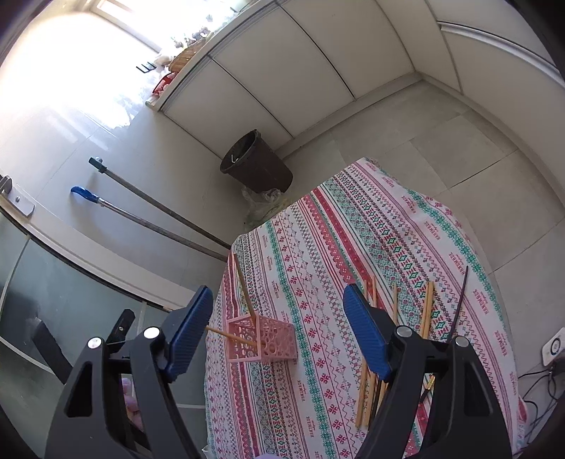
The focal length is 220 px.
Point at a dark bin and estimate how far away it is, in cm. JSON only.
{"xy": [250, 161], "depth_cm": 91.1}
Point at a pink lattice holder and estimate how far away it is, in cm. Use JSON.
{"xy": [277, 338], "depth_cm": 32.7}
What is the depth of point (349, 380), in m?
0.26
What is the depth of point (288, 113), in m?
1.00
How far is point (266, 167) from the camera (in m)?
0.97
